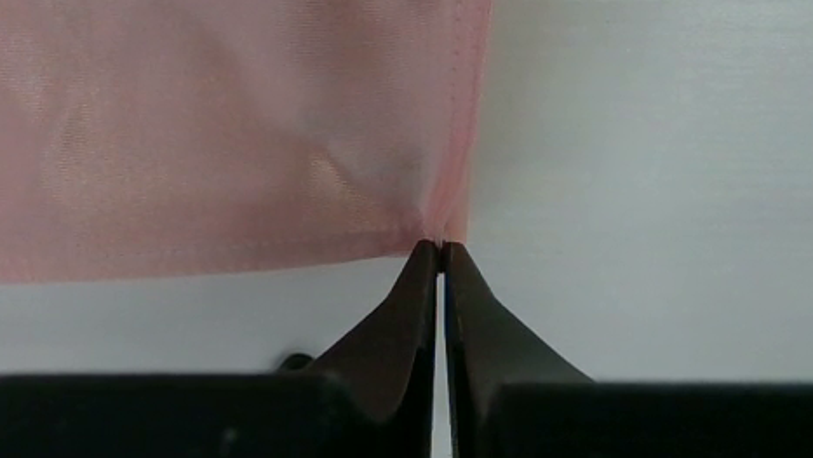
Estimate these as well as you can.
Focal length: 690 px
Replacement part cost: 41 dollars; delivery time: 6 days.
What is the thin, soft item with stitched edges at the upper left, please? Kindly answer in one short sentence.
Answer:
It is a piece of fabric.
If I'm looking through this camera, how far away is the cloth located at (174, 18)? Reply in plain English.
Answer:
Around 4.9 inches.
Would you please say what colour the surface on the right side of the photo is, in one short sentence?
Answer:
The surface is a pale whitish grey.
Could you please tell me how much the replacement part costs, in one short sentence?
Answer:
The replacement part costs 41 dollars.
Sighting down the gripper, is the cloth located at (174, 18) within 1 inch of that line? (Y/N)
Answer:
N
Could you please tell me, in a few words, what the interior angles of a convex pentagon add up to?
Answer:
540 degrees
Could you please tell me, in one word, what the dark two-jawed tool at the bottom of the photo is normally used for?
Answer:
Gripping
